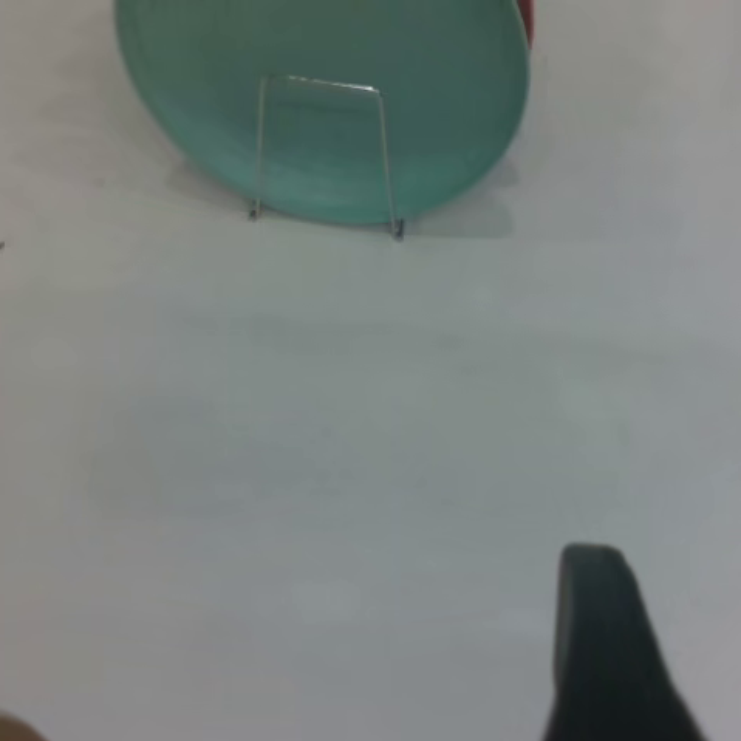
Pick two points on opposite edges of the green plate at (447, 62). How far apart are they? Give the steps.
True size: about 20.3 cm
Edge pixels: (152, 112), (522, 112)
Apparent size = 522 - 152 = 370 px
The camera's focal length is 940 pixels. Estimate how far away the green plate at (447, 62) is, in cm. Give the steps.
Distance = focal length * true size / apparent size = 940 * 20.3 / 370 = 51.6 cm
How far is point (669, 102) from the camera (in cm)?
61.8
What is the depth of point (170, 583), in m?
0.43
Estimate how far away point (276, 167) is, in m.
0.55
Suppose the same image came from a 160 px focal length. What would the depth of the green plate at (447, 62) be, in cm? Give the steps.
Distance = focal length * true size / apparent size = 160 * 20.3 / 370 = 8.8 cm
